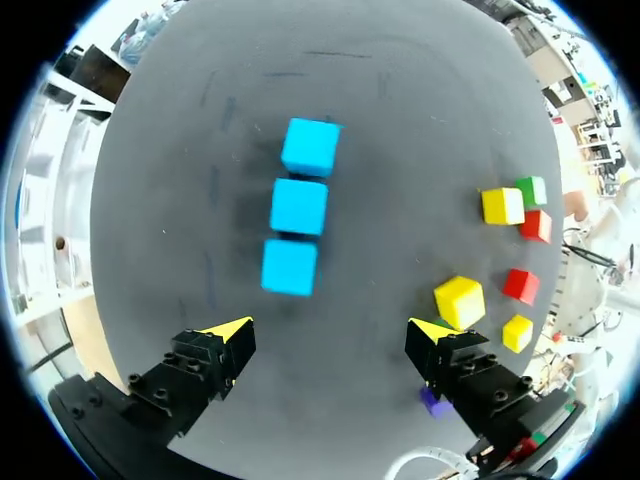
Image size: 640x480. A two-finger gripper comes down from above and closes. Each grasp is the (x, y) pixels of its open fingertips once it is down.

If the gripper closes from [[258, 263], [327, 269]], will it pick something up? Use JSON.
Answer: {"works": true}

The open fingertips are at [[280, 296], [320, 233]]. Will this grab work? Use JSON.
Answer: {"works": false, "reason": "blocked"}

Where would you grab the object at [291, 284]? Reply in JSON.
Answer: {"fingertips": [[255, 257], [331, 264]]}

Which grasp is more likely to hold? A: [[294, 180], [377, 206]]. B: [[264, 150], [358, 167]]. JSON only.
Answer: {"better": "B", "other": "finger_hits_object"}

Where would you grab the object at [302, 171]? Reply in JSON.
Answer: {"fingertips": [[275, 149], [348, 161]]}

